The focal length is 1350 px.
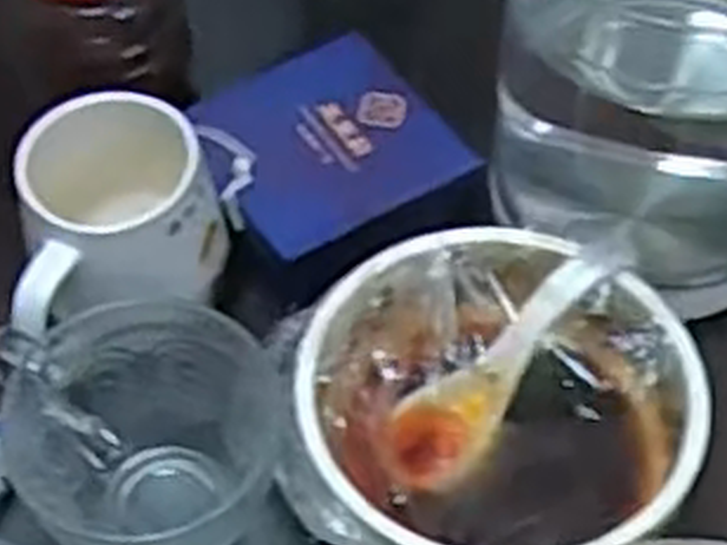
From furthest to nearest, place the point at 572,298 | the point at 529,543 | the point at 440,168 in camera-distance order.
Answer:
1. the point at 440,168
2. the point at 572,298
3. the point at 529,543

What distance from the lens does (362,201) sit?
2.079ft

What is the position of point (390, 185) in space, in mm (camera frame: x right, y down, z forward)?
(12, -41, 637)

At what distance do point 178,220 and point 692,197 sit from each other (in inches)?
9.37

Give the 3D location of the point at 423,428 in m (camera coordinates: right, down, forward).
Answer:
(0.024, 0.063, 0.546)

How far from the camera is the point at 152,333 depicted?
56.2cm

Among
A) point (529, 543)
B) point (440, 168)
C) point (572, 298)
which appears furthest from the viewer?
point (440, 168)

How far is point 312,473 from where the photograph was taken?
1.653 feet

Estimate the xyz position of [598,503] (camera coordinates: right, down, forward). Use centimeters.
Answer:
(8.5, 8.5, 50.1)

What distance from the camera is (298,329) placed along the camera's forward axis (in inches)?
21.29

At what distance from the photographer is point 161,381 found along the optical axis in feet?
1.85

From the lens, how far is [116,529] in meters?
0.56

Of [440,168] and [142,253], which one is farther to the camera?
[440,168]

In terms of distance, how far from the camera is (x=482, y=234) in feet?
1.85

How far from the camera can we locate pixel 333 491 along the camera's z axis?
0.49m

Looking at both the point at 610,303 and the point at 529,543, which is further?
the point at 610,303

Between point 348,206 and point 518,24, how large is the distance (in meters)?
0.12

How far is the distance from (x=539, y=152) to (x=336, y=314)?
0.14 meters

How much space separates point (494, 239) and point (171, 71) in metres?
0.23

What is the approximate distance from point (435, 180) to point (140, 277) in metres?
0.15

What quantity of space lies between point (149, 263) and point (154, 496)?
10.1 cm

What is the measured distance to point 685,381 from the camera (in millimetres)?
525

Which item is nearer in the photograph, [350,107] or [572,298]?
[572,298]
